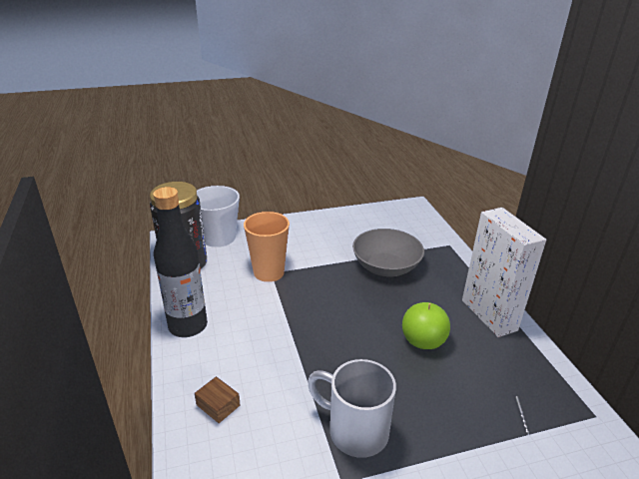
From the lens, the bottle located at (178, 268) is about 714 mm away.
The cup located at (267, 246) appears at a camera distance of 845 mm.
Ranking the point at (387, 240) and the point at (263, 239) by depth, the farther comes out as the point at (387, 240).
From the camera's viewpoint, the farther of the box located at (502, 270) and the point at (457, 223) is the point at (457, 223).
